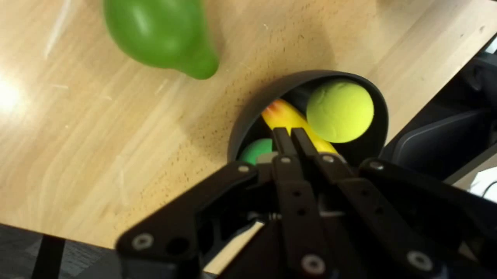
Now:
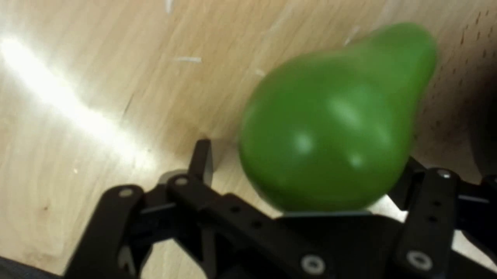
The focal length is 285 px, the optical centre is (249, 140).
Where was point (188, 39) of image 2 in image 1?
[60, 75]
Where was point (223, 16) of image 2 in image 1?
[85, 64]
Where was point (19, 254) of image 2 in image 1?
out of view
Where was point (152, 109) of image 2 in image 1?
[32, 112]
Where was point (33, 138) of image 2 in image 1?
out of view
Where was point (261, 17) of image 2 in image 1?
[111, 69]
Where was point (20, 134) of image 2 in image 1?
out of view
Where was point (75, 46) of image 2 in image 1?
out of view
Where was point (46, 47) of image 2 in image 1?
out of view
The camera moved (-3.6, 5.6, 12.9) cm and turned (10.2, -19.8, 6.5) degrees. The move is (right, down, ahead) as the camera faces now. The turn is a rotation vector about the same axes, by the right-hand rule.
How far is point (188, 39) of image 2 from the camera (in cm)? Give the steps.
In image 1: (60, 75)
Lens distortion: small
With the camera's turn undone = (60, 75) rotated by (-10.2, 19.8, -6.5) degrees = (179, 146)
Parallax in y = 146 − 39 = 107 px
Pixels from centre = 146 − 140 = 6 px
Depth = (focal length × move down − pixels from centre × move ahead) / parallax = (285 × 5.6 − 6 × 12.9) / 107 = (1596 − 77.4) / 107 = 1518.6 / 107 = 14.2 cm
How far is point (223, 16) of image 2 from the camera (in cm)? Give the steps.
In image 1: (85, 64)
Lens distortion: small
With the camera's turn undone = (85, 64) rotated by (-10.2, 19.8, -6.5) degrees = (197, 134)
Parallax in y = 134 − 16 = 118 px
Pixels from centre = 134 − 140 = -6 px
Depth = (focal length × move down − pixels from centre × move ahead) / parallax = (285 × 5.6 − (-6) × 12.9) / 118 = (1596 − (-77.4)) / 118 = 1673.4 / 118 = 14.2 cm
